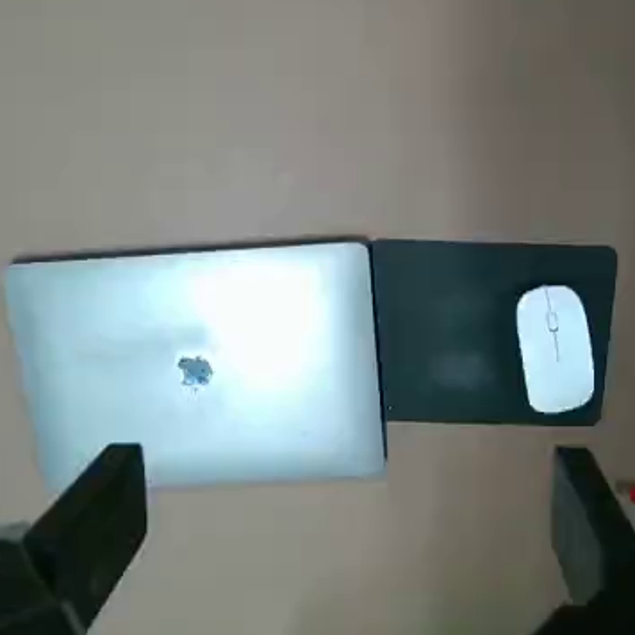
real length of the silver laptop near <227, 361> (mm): 303
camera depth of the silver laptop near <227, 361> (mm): 584
